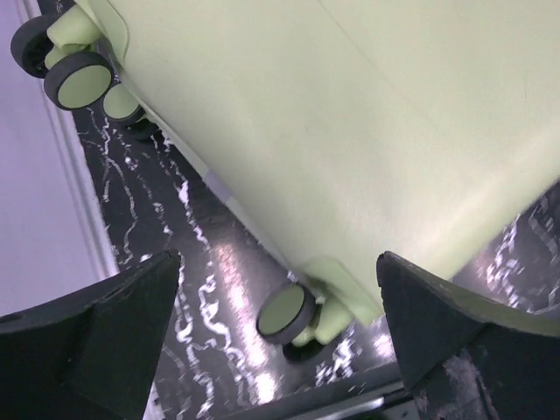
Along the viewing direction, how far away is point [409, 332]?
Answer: About 113 mm
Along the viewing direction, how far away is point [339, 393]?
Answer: About 466 mm
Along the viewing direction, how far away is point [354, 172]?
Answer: About 235 mm
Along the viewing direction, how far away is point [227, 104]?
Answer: About 232 mm
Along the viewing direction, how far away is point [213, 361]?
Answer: About 449 mm
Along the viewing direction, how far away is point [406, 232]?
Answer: About 236 mm
